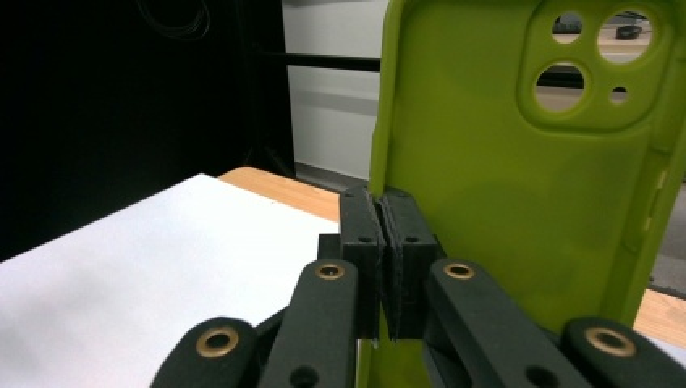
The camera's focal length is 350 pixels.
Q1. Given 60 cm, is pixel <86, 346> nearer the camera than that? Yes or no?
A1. yes

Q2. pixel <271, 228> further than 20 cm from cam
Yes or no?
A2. yes

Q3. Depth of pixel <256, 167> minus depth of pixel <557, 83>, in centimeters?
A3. 82.3 cm farther.

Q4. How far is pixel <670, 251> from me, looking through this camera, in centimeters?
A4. 131.8 cm from the camera.

